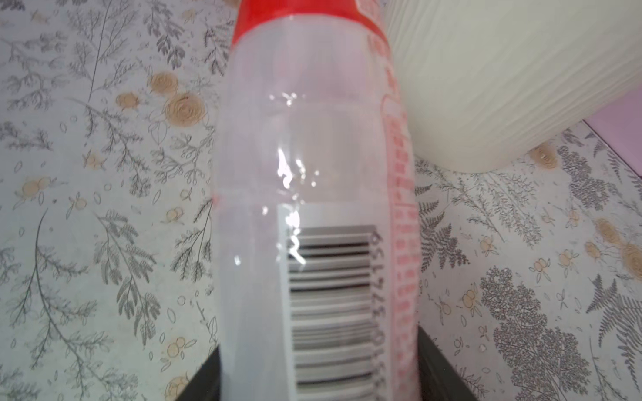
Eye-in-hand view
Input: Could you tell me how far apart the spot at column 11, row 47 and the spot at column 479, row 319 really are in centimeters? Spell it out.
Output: fifty-three centimetres
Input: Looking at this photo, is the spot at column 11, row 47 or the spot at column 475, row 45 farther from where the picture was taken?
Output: the spot at column 11, row 47
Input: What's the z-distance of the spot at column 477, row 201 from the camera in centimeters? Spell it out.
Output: thirty-three centimetres
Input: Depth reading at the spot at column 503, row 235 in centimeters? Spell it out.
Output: thirty-two centimetres
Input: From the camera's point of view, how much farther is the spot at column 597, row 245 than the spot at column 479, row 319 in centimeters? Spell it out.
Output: five centimetres
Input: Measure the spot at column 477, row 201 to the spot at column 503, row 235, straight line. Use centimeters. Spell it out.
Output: four centimetres
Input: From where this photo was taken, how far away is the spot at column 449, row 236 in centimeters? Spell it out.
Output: thirty-one centimetres
